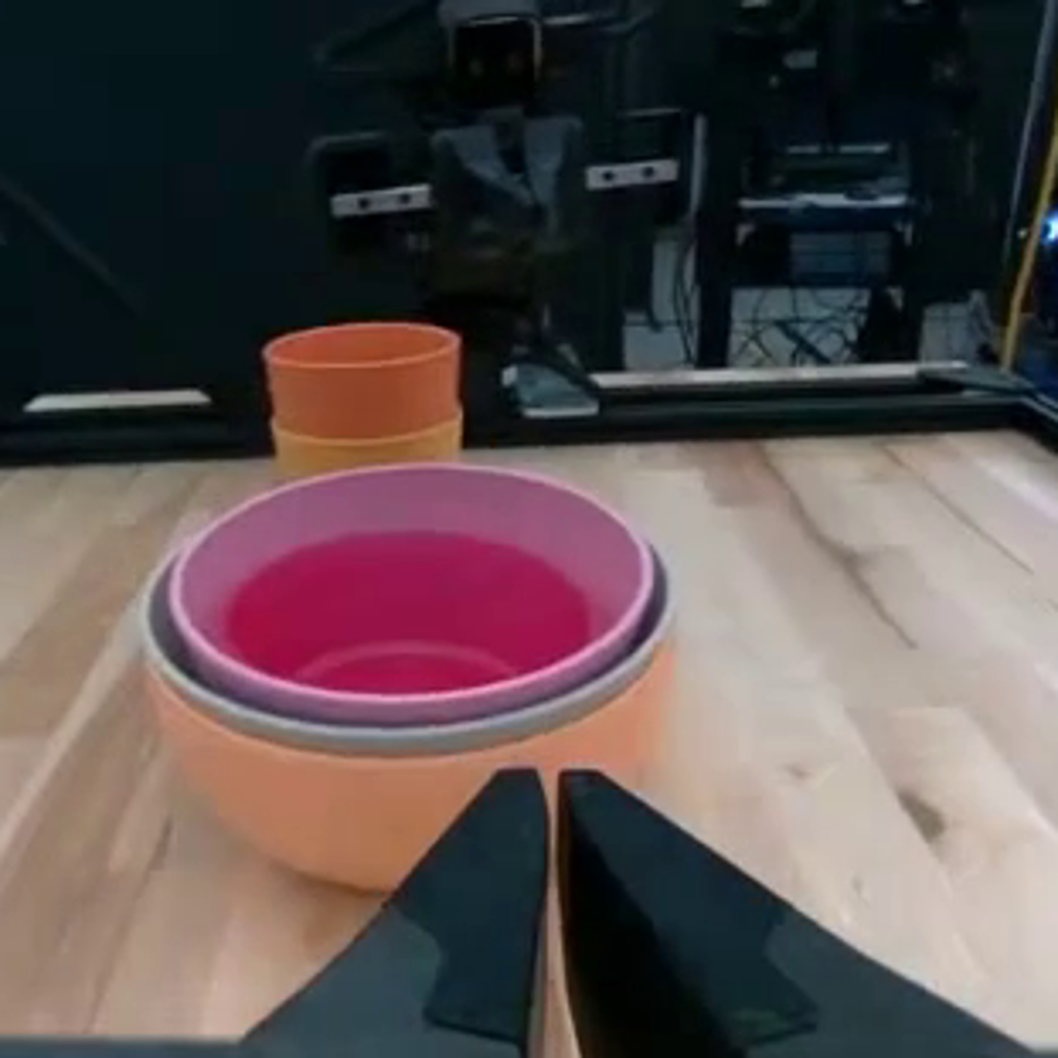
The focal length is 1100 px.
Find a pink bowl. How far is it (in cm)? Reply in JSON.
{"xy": [403, 597], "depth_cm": 40.9}
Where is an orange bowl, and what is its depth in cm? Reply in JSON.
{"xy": [341, 814], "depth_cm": 30.0}
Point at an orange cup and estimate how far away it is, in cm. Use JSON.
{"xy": [362, 375], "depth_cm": 43.1}
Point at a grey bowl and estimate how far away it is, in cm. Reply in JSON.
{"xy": [454, 736], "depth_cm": 28.4}
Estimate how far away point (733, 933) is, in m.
0.070
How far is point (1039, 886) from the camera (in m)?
0.334
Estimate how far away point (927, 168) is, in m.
2.682
